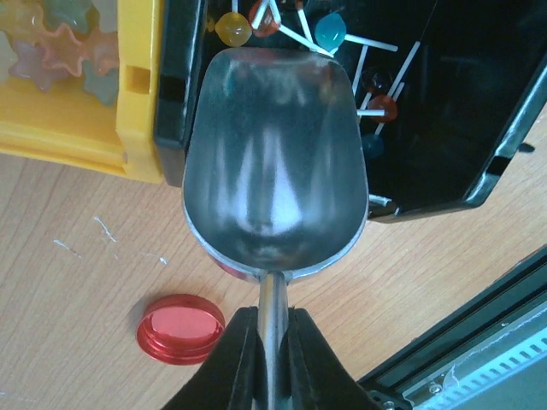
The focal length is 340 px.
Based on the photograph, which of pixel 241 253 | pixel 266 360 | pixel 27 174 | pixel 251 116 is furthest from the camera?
pixel 27 174

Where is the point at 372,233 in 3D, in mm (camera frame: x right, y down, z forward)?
(68, 18, 224)

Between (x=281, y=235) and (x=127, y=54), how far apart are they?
6.6 cm

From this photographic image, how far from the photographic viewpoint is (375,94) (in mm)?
169

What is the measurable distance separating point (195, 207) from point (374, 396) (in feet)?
1.004

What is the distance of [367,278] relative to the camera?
9.62 inches

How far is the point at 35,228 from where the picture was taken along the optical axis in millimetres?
202

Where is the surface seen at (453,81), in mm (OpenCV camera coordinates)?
(78, -53, 141)

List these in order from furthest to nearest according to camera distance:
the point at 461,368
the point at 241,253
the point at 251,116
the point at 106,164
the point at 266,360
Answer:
the point at 461,368, the point at 106,164, the point at 251,116, the point at 241,253, the point at 266,360

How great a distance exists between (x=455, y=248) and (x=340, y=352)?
0.421 feet

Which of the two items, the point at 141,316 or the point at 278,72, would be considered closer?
the point at 278,72

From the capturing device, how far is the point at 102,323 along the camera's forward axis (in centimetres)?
24.6

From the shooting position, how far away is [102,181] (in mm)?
190

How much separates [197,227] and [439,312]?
0.247 meters

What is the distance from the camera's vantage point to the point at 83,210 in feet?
0.650

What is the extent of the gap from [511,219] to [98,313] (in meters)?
0.299

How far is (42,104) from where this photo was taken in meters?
0.139

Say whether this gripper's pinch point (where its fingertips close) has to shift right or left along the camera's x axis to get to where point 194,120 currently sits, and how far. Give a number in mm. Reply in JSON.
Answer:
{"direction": "left", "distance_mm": 27}

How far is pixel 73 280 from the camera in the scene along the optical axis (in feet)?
0.735

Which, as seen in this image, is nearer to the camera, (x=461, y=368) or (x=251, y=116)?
(x=251, y=116)

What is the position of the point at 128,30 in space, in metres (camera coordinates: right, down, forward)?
(-0.037, -0.046, 0.086)

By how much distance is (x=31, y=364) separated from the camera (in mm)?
263

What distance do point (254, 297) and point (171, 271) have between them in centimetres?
6.3

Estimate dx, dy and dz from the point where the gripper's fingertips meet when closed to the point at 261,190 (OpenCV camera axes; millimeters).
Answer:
(-4, -40, 12)

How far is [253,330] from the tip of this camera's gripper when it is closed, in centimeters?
1.8

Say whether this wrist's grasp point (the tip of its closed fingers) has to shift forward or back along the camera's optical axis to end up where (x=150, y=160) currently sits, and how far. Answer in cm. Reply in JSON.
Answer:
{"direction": "forward", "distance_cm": 1.8}
